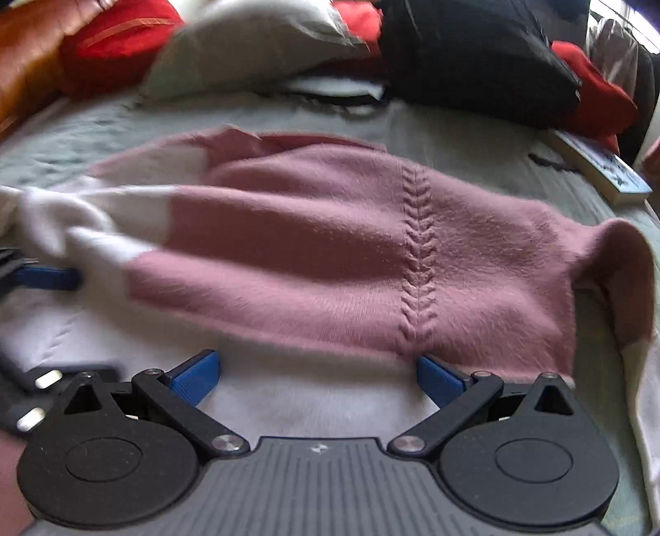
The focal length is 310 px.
The depth at pixel (151, 393) is 72 millimeters.
The depth at pixel (464, 165) is 302 millimeters.
The depth at pixel (542, 368) is 138 millimeters.
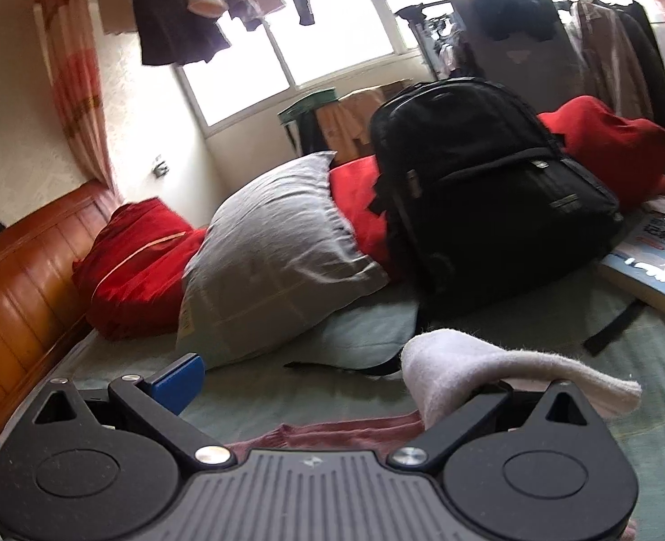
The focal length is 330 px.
The depth at pixel (72, 402) is 61 millimeters.
The depth at pixel (242, 123) is 2254 millimeters.
The depth at pixel (64, 126) is 1153 millimeters.
